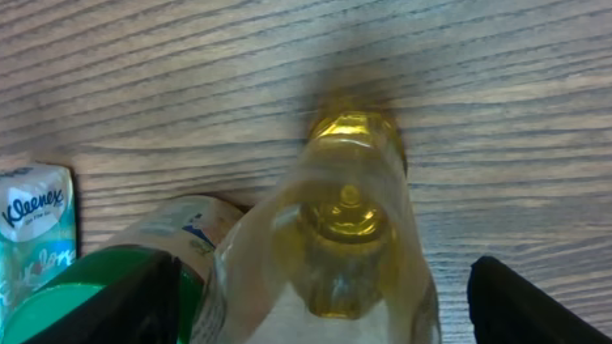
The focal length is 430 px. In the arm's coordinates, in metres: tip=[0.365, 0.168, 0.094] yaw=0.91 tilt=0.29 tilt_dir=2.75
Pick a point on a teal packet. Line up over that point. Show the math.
Teal packet: at (0, 229)
Spot straight below the gripper: (353, 165)
Error right in the image ≈ -0.138 m
Error up in the image ≈ -0.020 m
Image right, in the arm's axes = (cos(yaw), sin(yaw)) = (cos(0.91), sin(0.91)) = (0.614, 0.790)
Image up, in the arm's axes = (-sin(yaw), cos(yaw)) = (-0.790, 0.614)
Move = error right × image right + error up × image up = -0.138 × (0.614, 0.790) + (-0.020) × (-0.790, 0.614) = (-0.069, -0.121) m
New position = tip + move = (0.365, 0.168) + (-0.069, -0.121) = (0.296, 0.047) m
Distance to move = √((-0.069)² + (-0.121)²) = 0.139 m
Lined up to begin with (within 0.02 m)? 0.139 ≥ 0.02, so no
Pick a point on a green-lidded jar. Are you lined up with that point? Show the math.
Green-lidded jar: at (183, 229)
Spot straight below the gripper: (353, 165)
Error right in the image ≈ -0.062 m
Error up in the image ≈ -0.016 m
Image right, in the arm's axes = (cos(yaw), sin(yaw)) = (cos(0.91), sin(0.91)) = (0.614, 0.790)
Image up, in the arm's axes = (-sin(yaw), cos(yaw)) = (-0.790, 0.614)
Move = error right × image right + error up × image up = -0.062 × (0.614, 0.790) + (-0.016) × (-0.790, 0.614) = (-0.025, -0.059) m
New position = tip + move = (0.365, 0.168) + (-0.025, -0.059) = (0.340, 0.109) m
Distance to move = √((-0.025)² + (-0.059)²) = 0.064 m
Lined up (within 0.02 m)? 0.064 ≥ 0.02, so no
